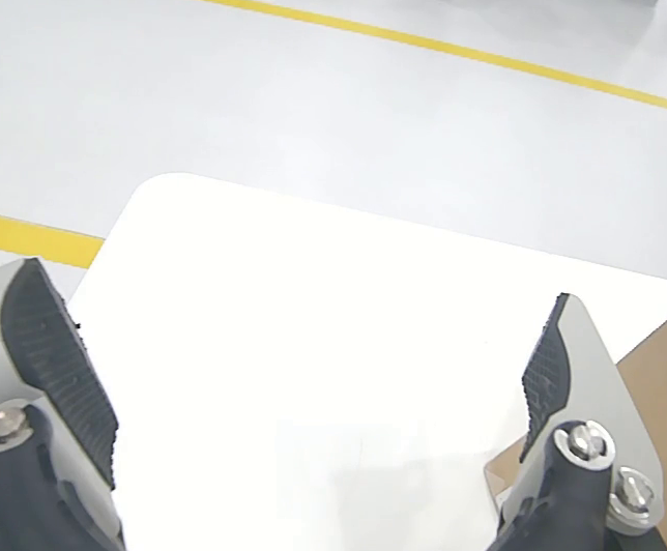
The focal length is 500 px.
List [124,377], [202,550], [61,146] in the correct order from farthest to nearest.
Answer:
[61,146] > [124,377] > [202,550]

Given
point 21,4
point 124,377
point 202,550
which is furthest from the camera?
point 21,4

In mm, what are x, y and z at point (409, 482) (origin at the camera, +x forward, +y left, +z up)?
(401, -61, -167)

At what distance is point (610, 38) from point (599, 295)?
2.557 m

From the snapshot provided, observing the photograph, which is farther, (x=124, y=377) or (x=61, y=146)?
(x=61, y=146)

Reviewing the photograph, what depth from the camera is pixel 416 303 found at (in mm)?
513

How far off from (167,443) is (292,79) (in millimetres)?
1677

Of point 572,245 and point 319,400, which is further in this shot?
point 572,245

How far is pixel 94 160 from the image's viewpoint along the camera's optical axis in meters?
1.417

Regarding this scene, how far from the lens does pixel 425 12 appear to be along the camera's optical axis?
92.17 inches

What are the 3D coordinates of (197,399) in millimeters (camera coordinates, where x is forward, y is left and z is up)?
(411, 114, -104)

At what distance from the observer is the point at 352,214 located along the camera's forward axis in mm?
578

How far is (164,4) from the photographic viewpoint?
2.002m

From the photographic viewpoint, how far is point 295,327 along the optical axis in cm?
47.0

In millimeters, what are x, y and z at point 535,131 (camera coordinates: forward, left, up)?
(1891, -764, 545)

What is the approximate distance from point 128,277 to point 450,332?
1.050 ft

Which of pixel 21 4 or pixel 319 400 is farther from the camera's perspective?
pixel 21 4

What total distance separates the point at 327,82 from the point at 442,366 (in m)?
1.608

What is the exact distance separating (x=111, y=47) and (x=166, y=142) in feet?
1.910

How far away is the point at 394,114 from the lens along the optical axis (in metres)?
1.804

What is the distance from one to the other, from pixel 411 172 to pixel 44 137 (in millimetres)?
1147

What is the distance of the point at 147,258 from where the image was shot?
0.489 m

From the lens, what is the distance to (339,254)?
0.536 meters
